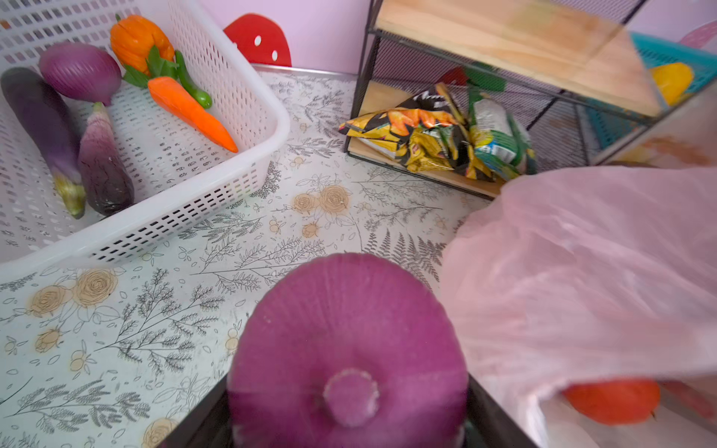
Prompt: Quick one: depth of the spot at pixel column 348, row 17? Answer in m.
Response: It's about 0.407 meters away.

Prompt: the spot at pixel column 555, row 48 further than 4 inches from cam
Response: Yes.

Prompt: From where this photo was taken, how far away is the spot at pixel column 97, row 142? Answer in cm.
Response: I'd say 28.4 centimeters.

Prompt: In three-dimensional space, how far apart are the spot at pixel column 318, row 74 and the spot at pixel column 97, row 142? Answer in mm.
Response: 327 millimeters

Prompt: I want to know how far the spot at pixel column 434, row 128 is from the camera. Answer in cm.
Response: Around 28.7 centimeters.

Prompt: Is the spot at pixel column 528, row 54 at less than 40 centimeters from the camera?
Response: Yes.

